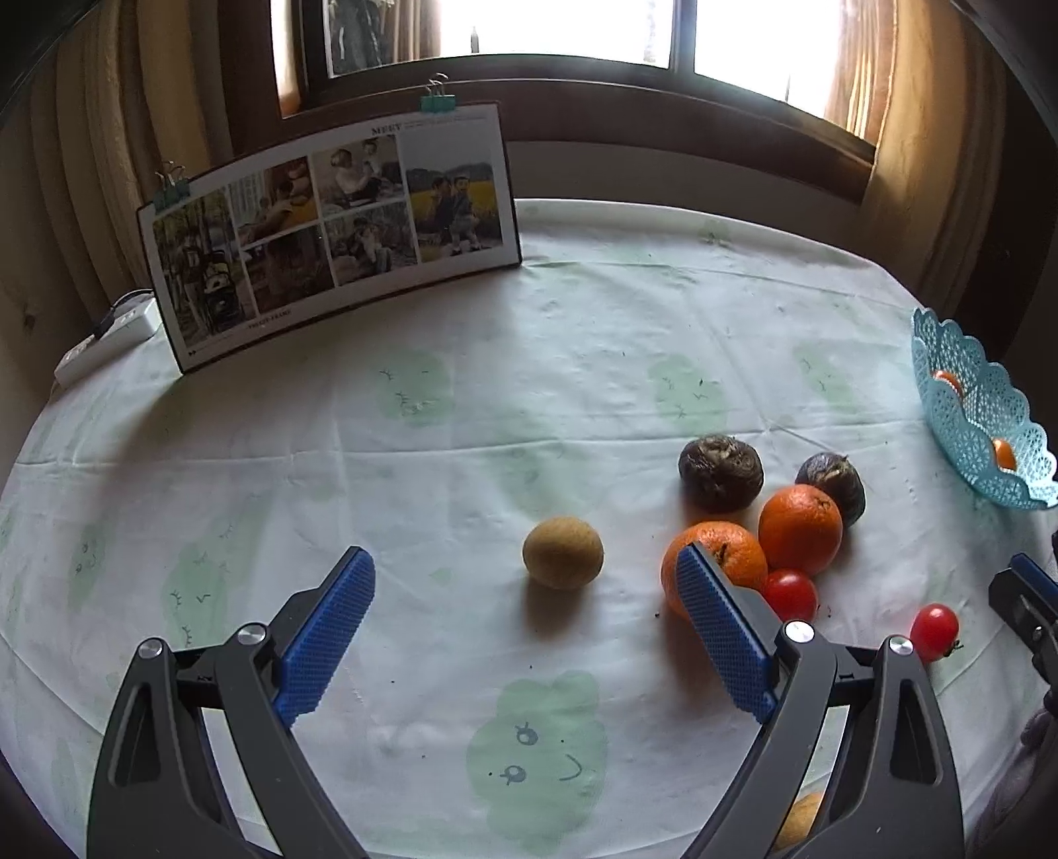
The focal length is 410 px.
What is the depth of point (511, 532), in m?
0.160
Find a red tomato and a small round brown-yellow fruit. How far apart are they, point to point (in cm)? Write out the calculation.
Red tomato: pixel (791, 595), depth ≈ 11.6 cm
Small round brown-yellow fruit: pixel (563, 547), depth ≈ 13.3 cm
Difference across the image ≈ 8.6 cm
Depth difference = 13.3 − 11.6 = 1.7 cm
Total distance = √(difference across the image² + depth difference²) = √(8.6² + 1.7²) = 8.8 cm
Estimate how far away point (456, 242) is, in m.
0.284
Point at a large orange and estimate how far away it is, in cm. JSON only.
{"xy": [799, 529], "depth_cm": 12.7}
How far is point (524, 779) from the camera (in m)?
0.097
